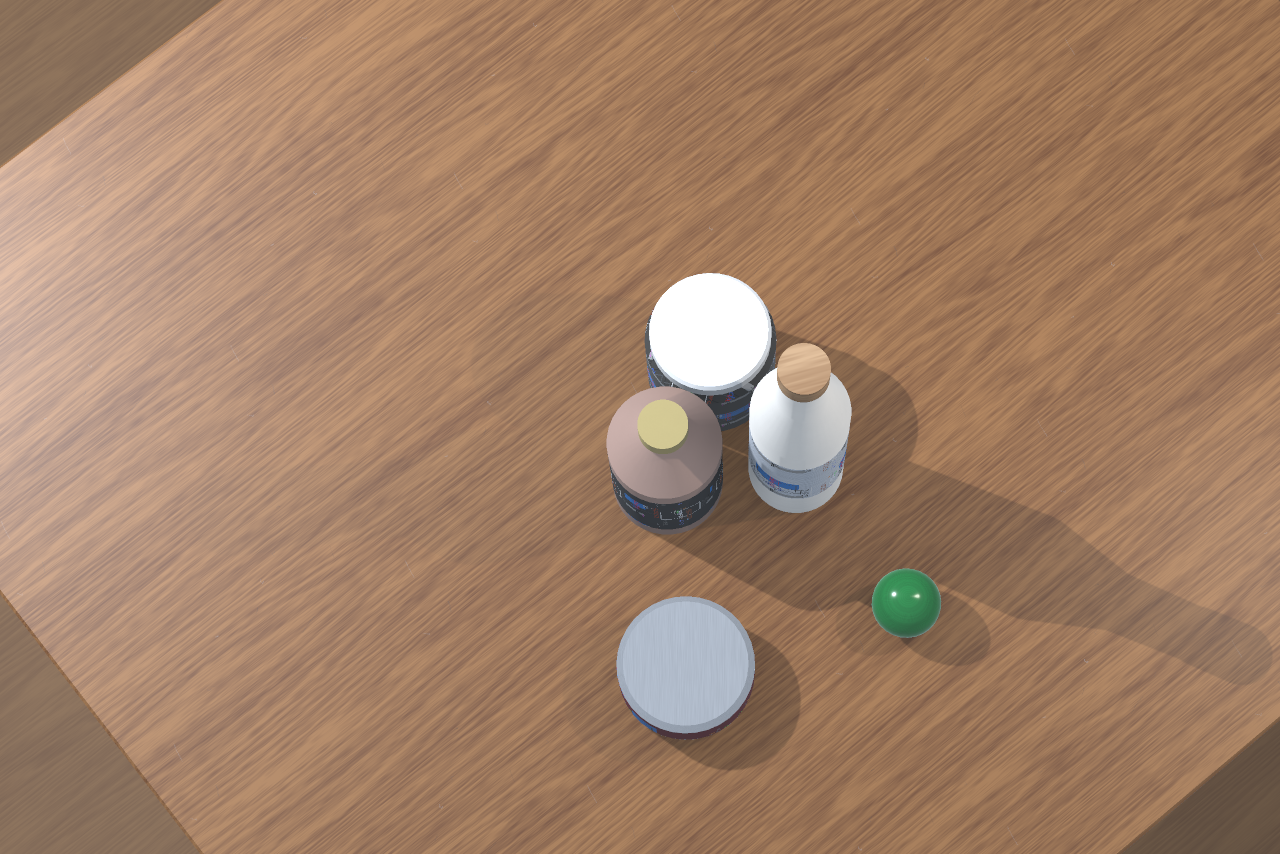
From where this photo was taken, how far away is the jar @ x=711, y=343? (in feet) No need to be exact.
6 ft
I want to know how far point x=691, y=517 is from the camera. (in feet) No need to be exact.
6 ft
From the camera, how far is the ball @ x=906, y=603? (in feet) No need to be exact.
6 ft
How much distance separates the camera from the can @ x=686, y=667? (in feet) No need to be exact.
6 ft
